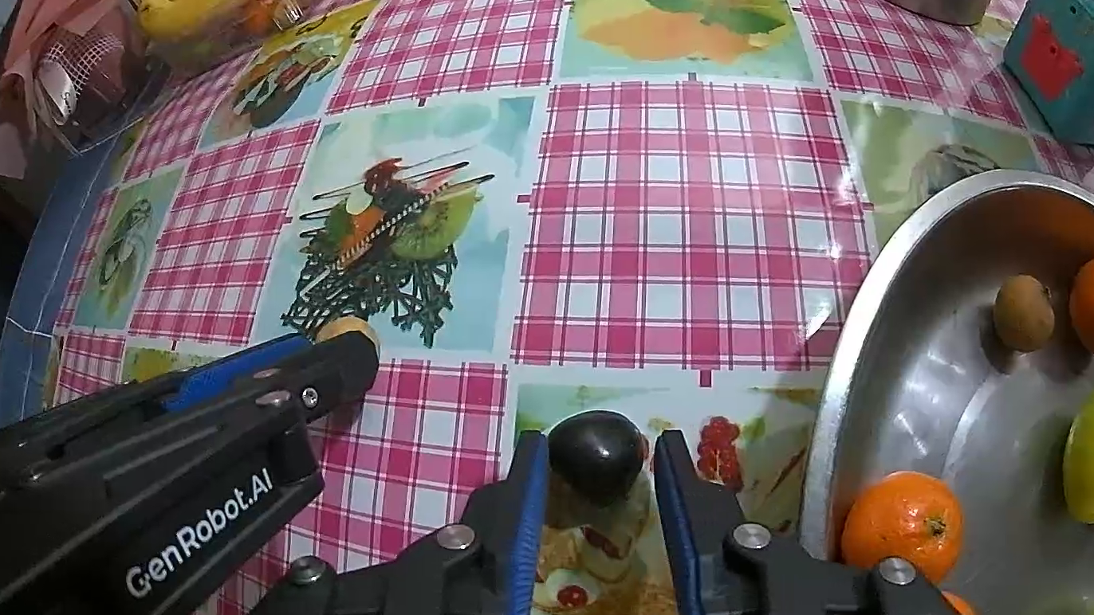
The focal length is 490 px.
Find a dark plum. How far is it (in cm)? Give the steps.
Location: (596, 457)
Edge pixels: (563, 420), (632, 485)
Size in pixels = sqrt((632 - 563)^2 + (485 - 420)^2) = 95 px
Physical size: about 2.6 cm
Depth = focal length * physical size / size in pixels = 490 * 2.6 / 95 = 13.4 cm
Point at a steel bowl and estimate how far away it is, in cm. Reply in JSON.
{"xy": [860, 345], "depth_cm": 11.1}
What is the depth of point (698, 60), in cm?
19.0
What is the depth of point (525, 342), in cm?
15.6
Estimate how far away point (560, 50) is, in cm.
20.2
